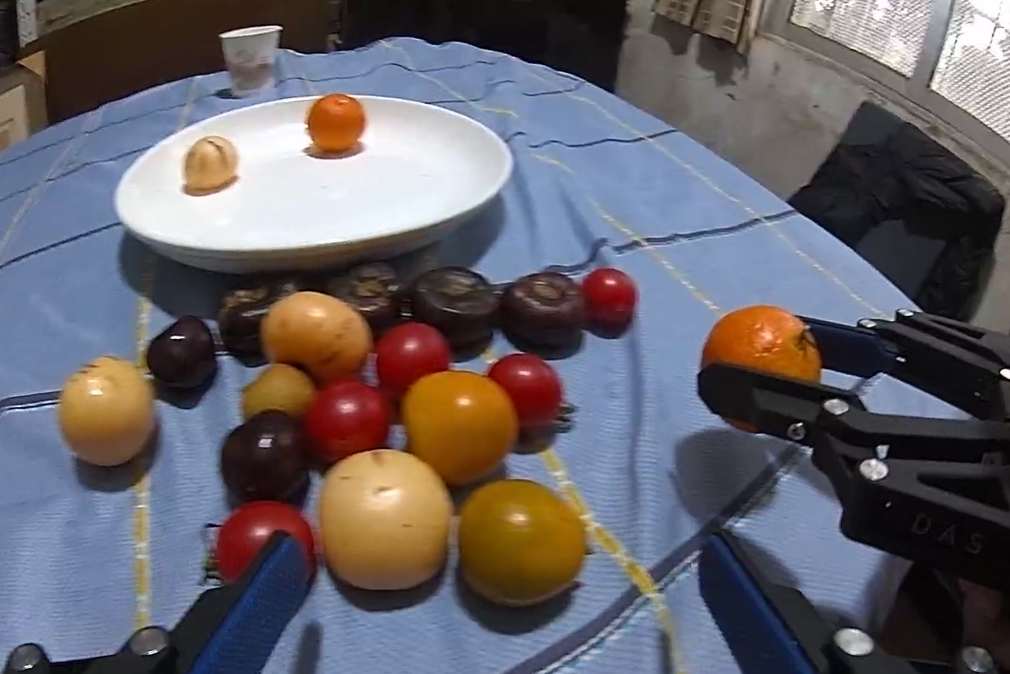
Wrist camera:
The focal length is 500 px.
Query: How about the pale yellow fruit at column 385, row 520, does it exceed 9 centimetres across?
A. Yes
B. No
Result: B.
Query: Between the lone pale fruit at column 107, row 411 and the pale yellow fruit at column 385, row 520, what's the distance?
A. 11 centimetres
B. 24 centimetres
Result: A.
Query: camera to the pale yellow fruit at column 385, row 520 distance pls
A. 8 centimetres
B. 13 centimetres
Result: B.
